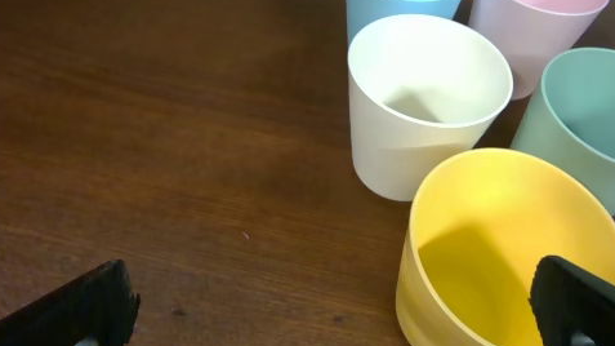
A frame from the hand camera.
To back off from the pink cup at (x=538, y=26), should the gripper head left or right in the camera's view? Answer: left
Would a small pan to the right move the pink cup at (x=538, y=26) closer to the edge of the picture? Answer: no
